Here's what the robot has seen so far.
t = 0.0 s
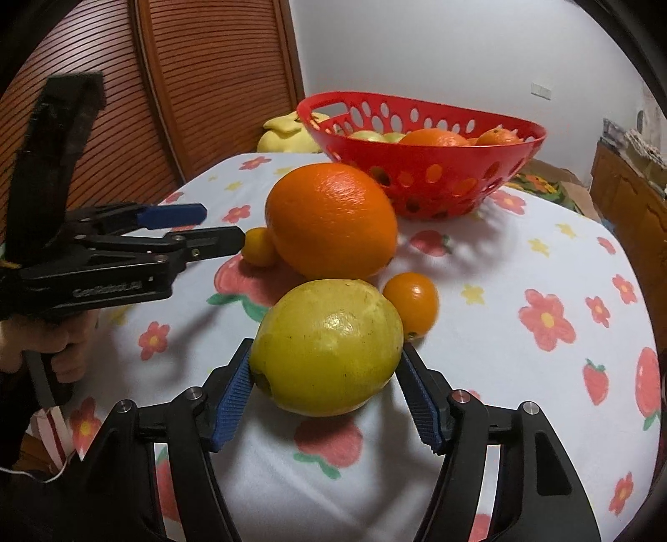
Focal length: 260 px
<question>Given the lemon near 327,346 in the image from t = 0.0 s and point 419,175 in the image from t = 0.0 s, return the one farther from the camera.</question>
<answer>point 419,175 in the image from t = 0.0 s</answer>
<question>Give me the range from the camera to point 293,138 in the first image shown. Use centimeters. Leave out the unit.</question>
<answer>90.9</answer>
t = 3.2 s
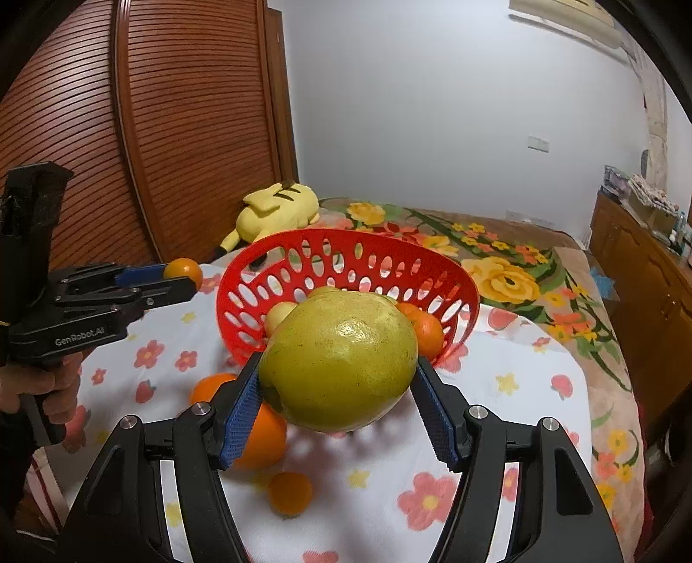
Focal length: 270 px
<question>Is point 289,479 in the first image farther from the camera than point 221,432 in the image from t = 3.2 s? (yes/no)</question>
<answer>Yes</answer>
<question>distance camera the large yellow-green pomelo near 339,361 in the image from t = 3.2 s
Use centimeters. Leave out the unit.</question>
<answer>8.9</answer>
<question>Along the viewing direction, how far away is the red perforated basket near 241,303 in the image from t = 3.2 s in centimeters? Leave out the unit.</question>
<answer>27.8</answer>
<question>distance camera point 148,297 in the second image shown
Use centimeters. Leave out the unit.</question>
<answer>14.1</answer>
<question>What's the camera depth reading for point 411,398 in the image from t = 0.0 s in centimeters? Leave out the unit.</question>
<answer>9.0</answer>
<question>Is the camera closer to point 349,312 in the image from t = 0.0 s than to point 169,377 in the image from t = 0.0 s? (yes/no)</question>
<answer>Yes</answer>
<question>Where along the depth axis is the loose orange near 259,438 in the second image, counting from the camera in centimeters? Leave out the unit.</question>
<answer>16.6</answer>
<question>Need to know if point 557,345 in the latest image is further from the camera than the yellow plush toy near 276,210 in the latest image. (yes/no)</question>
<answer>No</answer>
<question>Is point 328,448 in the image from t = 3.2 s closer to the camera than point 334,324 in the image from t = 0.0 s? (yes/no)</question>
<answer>No</answer>
